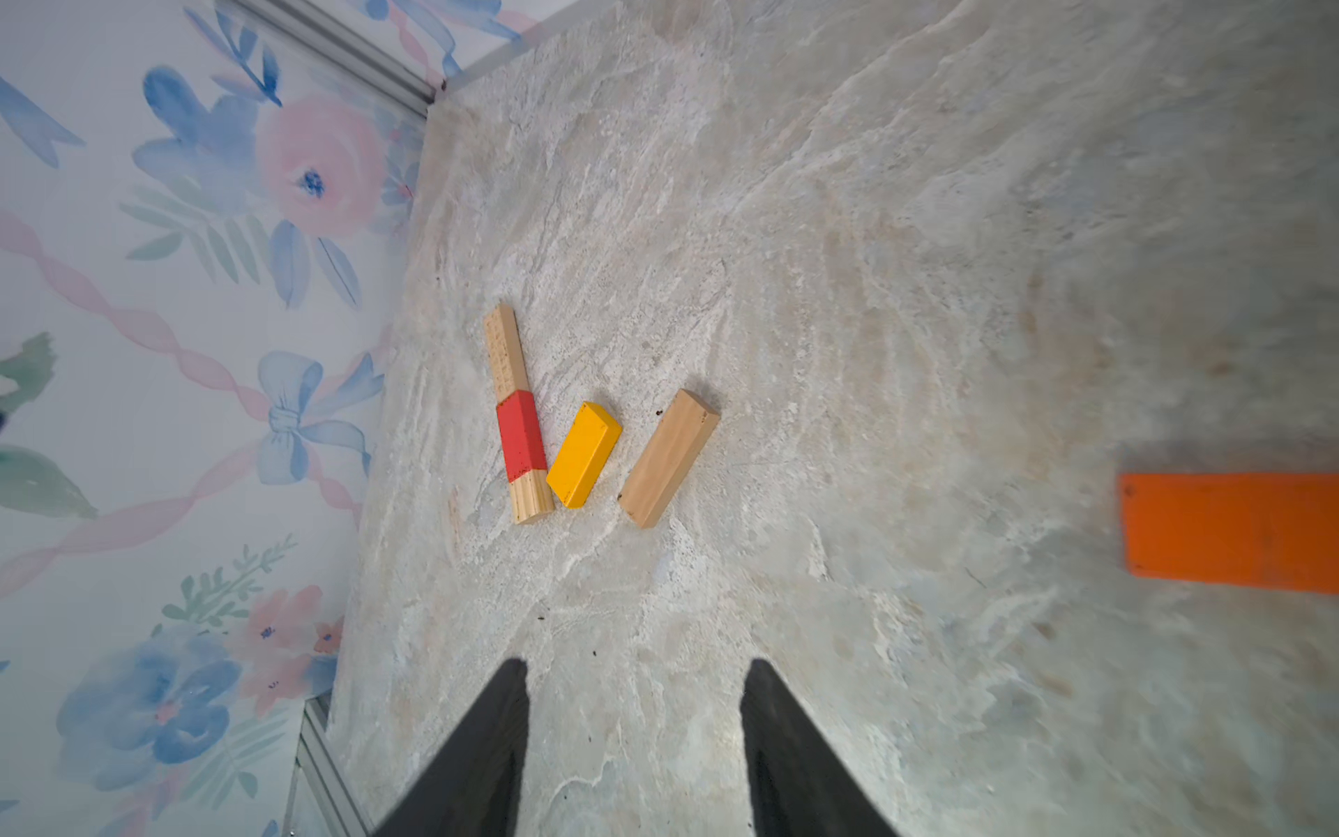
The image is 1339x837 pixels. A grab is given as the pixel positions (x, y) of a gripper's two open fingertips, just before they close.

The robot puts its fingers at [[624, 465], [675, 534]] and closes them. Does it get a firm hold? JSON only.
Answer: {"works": true}

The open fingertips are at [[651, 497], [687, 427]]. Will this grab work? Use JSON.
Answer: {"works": false, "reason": "too_narrow"}

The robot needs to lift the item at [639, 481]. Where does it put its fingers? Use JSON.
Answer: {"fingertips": [[646, 435], [698, 486]]}

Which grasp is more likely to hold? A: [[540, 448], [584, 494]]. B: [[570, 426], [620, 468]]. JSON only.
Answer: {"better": "B", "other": "finger_hits_object"}

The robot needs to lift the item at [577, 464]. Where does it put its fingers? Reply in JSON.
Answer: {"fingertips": [[560, 433], [617, 490]]}

